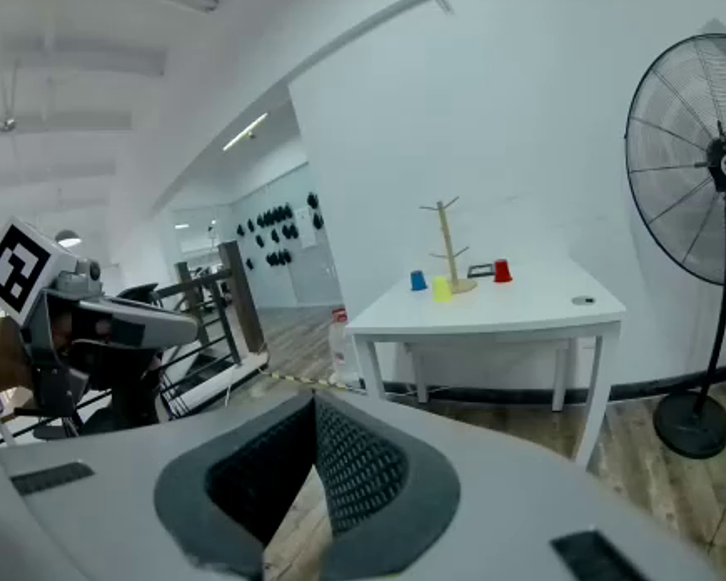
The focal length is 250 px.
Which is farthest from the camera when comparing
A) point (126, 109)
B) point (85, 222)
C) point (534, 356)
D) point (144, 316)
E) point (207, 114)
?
point (85, 222)

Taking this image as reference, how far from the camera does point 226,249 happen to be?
6.951ft

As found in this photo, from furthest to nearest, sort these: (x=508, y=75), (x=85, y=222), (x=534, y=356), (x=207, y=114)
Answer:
(x=85, y=222) > (x=207, y=114) > (x=534, y=356) > (x=508, y=75)

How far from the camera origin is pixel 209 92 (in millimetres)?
1535

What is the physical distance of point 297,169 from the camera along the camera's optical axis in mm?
3644

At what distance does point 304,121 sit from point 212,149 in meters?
1.183

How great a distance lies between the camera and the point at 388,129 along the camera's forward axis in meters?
1.155

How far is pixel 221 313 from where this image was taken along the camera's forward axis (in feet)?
6.908

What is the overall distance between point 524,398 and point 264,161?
4.532m

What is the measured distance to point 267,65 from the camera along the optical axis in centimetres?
123.7

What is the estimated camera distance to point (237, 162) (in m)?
3.981

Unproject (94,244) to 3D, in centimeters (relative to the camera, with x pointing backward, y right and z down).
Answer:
(-341.7, -553.8, -87.5)

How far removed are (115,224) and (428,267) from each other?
619.6cm

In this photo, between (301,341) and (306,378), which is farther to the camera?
(301,341)

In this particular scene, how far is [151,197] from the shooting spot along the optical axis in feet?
8.359

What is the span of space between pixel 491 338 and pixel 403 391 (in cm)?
108.3

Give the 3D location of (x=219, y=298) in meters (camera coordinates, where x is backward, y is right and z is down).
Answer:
(-2.099, -1.322, 0.086)

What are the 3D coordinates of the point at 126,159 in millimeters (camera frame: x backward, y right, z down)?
(-2765, -3917, -2196)

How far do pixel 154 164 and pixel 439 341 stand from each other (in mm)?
3667

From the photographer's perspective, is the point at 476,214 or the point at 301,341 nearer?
the point at 476,214

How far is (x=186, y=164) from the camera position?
1959 mm

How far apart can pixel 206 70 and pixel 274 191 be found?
254.3cm

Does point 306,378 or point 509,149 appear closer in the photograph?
point 509,149
